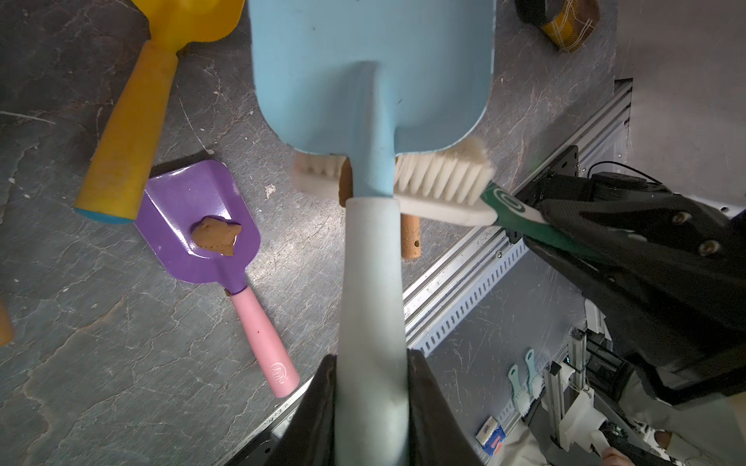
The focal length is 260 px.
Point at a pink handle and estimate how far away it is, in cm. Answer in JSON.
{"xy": [265, 342], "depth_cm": 22.2}
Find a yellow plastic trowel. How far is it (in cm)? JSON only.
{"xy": [185, 21], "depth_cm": 16.8}
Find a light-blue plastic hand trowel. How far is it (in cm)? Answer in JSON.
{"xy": [405, 88], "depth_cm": 8.5}
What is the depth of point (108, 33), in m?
0.158
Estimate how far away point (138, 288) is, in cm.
19.6
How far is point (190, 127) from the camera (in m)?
0.188
